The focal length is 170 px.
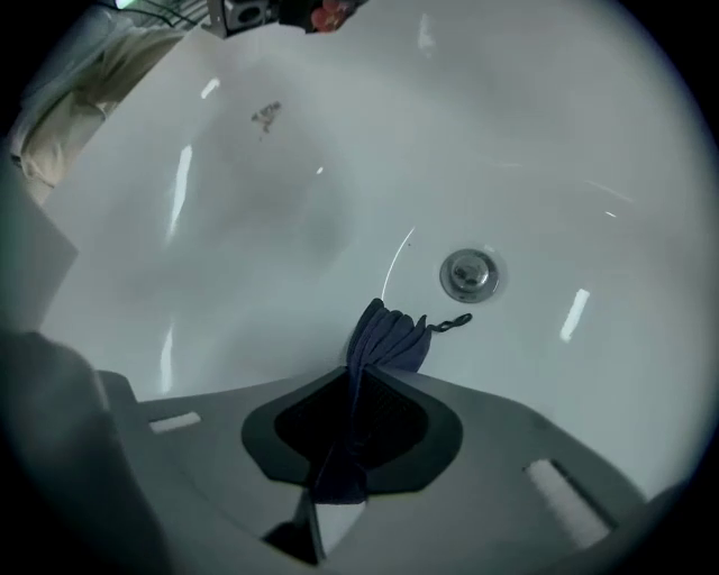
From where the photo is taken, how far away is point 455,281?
0.18m

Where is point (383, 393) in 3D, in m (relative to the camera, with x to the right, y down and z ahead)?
(0.012, 0.057, 0.079)

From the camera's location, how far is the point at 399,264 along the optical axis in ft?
0.65

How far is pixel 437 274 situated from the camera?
0.630ft

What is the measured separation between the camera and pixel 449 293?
6.97 inches

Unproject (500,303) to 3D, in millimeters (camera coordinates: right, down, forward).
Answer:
(147, 20, 147)

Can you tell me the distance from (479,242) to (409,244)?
86mm

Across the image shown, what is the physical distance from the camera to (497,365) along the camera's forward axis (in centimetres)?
12.6

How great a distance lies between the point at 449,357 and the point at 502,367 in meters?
0.05

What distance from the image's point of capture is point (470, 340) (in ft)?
0.49

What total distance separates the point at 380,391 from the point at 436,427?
41 millimetres

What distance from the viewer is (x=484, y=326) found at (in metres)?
0.15

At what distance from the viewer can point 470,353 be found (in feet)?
0.47

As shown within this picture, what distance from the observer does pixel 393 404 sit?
0.236 ft

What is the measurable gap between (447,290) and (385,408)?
0.15 meters

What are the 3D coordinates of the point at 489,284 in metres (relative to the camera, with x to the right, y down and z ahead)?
(0.143, 0.000, 0.161)
